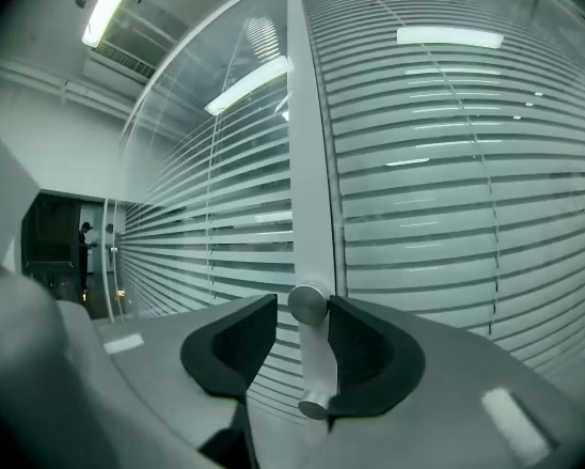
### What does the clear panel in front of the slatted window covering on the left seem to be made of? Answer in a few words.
Clear glass

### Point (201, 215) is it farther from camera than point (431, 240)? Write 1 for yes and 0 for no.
1

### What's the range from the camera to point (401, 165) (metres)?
0.106 m.

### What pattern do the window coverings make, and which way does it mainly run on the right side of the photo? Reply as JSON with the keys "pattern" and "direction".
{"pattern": "parallel slats", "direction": "roughly horizontal"}

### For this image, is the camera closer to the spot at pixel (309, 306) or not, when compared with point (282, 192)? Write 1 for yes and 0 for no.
1

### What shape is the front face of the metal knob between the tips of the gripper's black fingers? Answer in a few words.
Round, like a disc

